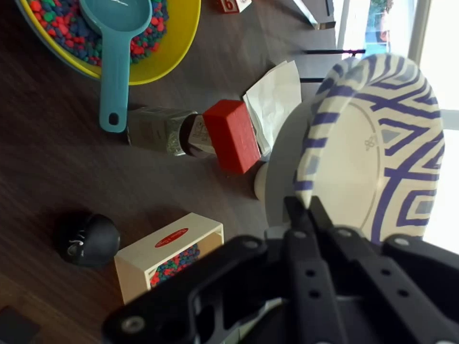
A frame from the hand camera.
End to end, the orange block seen at [226, 116] spans about three inches.
Ranking the yellow bowl seen at [152, 67] and the orange block seen at [226, 116] by depth, the farther comes out as the yellow bowl.
The camera sees the scoop seen at [118, 18] at a depth of twelve inches.
